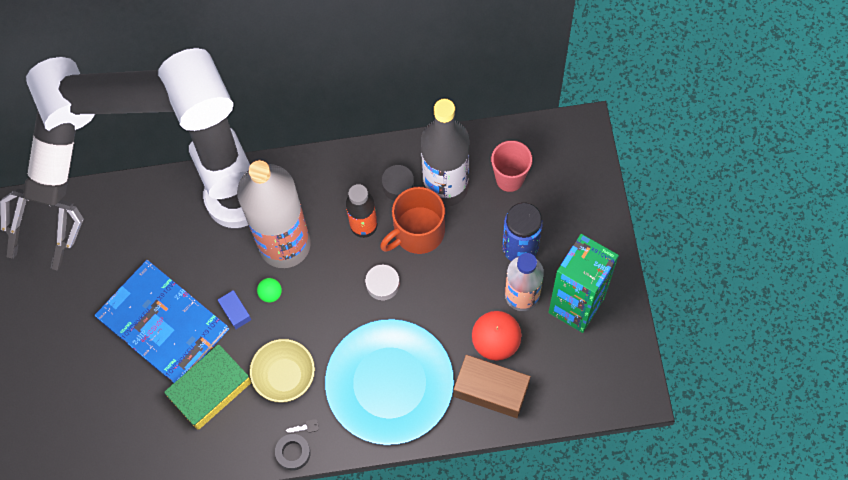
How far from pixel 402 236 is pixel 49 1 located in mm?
734

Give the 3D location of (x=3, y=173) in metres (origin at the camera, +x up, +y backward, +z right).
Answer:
(0.143, -2.924, -0.903)

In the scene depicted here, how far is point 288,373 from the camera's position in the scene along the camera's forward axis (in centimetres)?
219.7

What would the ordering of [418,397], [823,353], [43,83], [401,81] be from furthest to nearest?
[823,353]
[401,81]
[418,397]
[43,83]

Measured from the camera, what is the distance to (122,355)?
221.8cm

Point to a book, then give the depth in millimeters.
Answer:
[161,322], 2218 millimeters

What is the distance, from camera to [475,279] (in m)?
2.25

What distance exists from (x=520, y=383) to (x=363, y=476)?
3.199ft

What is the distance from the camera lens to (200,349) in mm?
2201

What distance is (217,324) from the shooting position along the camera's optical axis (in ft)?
7.27

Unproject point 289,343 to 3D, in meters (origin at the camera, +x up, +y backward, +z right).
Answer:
(-0.166, -2.188, -0.216)

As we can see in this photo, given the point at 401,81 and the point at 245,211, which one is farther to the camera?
the point at 401,81

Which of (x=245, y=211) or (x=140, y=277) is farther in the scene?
(x=140, y=277)

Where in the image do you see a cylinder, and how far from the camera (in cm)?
(397,181), 228.0 cm

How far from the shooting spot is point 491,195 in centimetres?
230.0

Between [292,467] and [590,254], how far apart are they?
0.57m

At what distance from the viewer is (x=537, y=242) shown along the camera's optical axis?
2188mm

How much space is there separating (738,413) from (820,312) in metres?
0.31

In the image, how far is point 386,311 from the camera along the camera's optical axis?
223.4 centimetres
